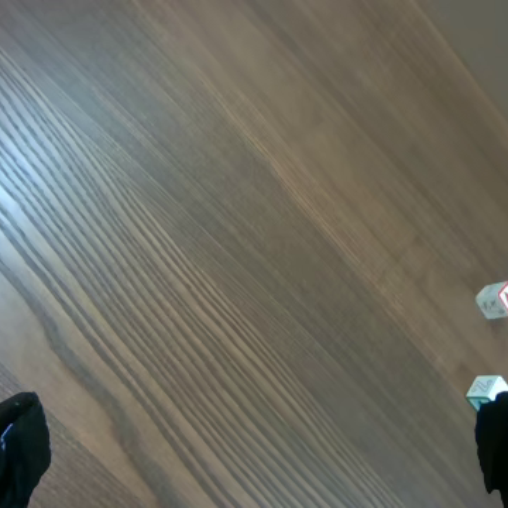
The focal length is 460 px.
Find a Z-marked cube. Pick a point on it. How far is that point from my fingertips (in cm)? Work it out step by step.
Where the fingertips would meet: at (266, 416), depth ≈ 9.5 cm
Z-marked cube: at (497, 298), depth ≈ 50.1 cm
Forward = object depth − fingertip depth = 50.1 − 9.5 = 40.6 cm
Right of the fingertips ≈ 24.9 cm
Down from the fingertips ≈ 1.4 cm
Straight-line distance = √(forward² + right² + down²) = √(40.6² + 24.9² + 1.4²) = 47.6 cm
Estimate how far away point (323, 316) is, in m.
0.421
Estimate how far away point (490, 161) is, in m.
0.603
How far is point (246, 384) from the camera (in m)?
0.371
